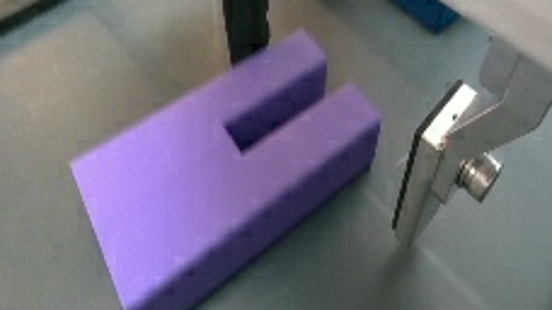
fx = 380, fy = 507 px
Operator: depth of the block at x=192, y=192
Give it in inches. Number only.
Robot: 4.9
Operator: how long the block at x=192, y=192 is? Give it in inches. Number only.
Robot: 3.9
